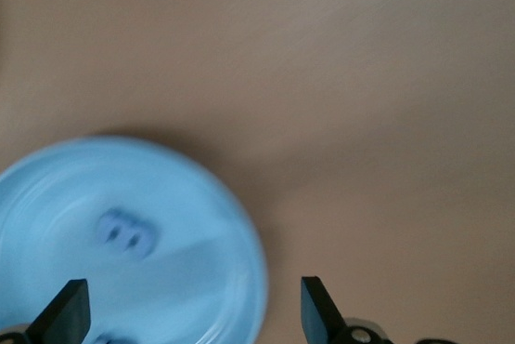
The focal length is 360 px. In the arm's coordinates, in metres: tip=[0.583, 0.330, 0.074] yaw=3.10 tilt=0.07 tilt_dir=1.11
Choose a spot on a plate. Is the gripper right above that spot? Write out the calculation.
Plate: pixel (179, 288)
Going straight down, the gripper lands at: (204, 232)
Gap right in the picture ~ -0.016 m
Gap up in the picture ~ -0.039 m
Picture right, in the arm's axes = (cos(yaw), sin(yaw)) = (cos(3.10), sin(3.10)) = (-0.999, 0.042)
Picture up, in the arm's axes = (-sin(yaw), cos(yaw)) = (-0.042, -0.999)
Move = gap right * picture right + gap up * picture up = -0.016 * (-0.999, 0.042) + (-0.039) * (-0.042, -0.999) = (0.018, 0.038) m
New position = tip + move = (0.583, 0.330) + (0.018, 0.038) = (0.601, 0.368) m
Length of the move = sqrt(0.018**2 + 0.038**2) = 0.042 m
Lined up (within 0.02 m)? 0.042 >= 0.02, so no
